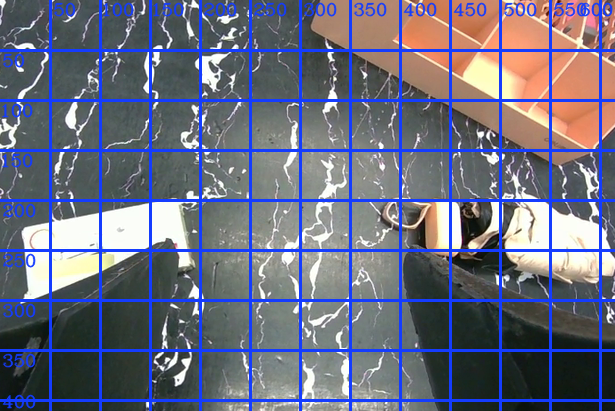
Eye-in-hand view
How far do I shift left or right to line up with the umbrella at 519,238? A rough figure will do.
20 centimeters right, more or less.
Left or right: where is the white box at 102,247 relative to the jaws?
The answer is left.
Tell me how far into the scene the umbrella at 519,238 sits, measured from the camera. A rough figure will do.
33 centimeters.
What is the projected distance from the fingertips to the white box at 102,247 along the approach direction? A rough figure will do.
7 centimeters along the approach axis.
